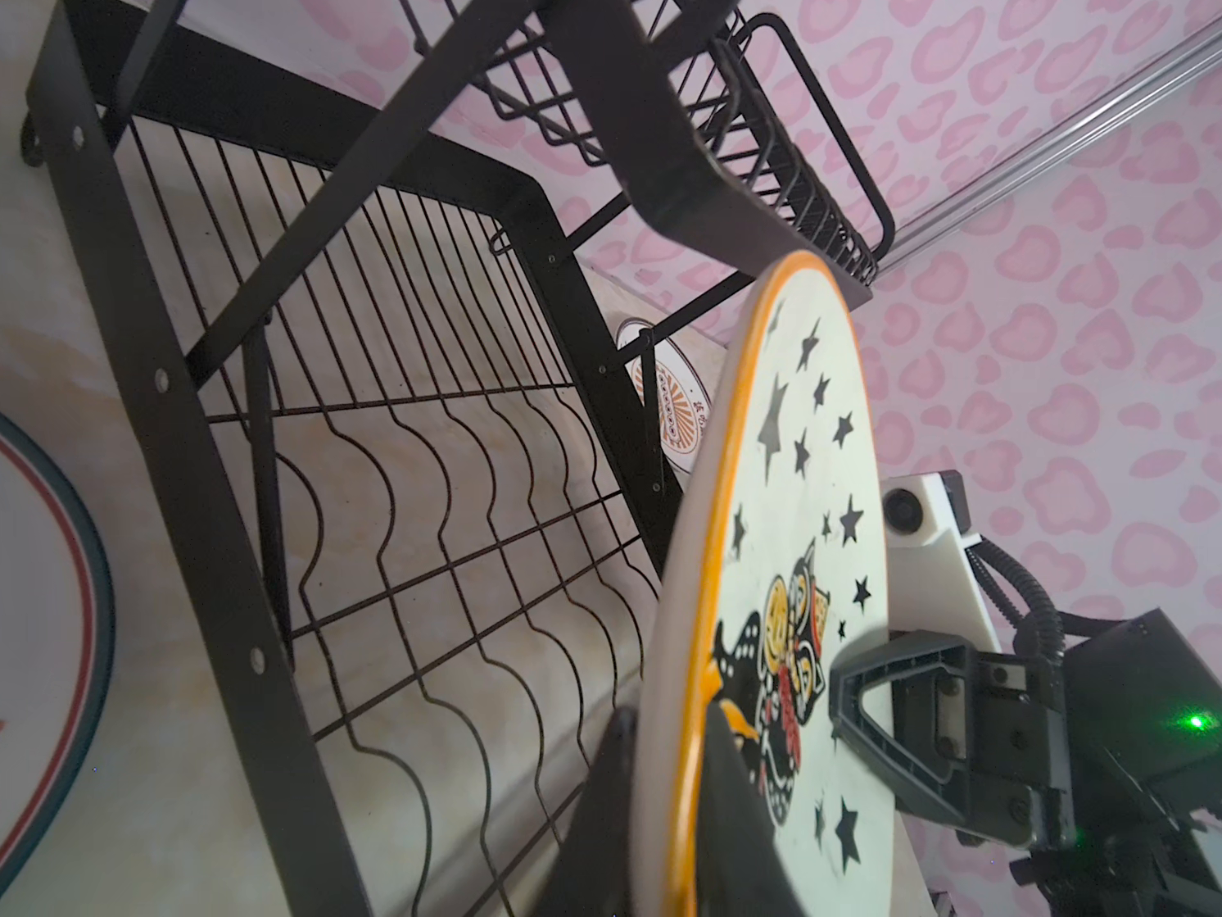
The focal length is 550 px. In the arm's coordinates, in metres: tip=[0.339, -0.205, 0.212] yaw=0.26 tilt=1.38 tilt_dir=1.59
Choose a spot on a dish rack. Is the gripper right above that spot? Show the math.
Dish rack: at (287, 263)
Spot straight below the gripper: (188, 890)
Gap right in the picture ~ -0.085 m, after correcting for the viewing angle (in raw pixels, the point is right of the landing spot)
Gap up in the picture ~ 0.113 m
Picture right, in the arm's axes = (cos(yaw), sin(yaw)) = (cos(0.26), sin(0.26)) = (0.966, 0.257)
Picture up, in the arm's axes = (-sin(yaw), cos(yaw)) = (-0.257, 0.966)
Move = gap right * picture right + gap up * picture up = -0.085 * (0.966, 0.257) + 0.113 * (-0.257, 0.966) = (-0.111, 0.087) m
New position = tip + move = (0.339, -0.205) + (-0.111, 0.087) = (0.228, -0.118) m
Distance to move = sqrt((-0.111)**2 + 0.087**2) = 0.141 m
Lined up (within 0.02 m)? 0.141 >= 0.02, so no
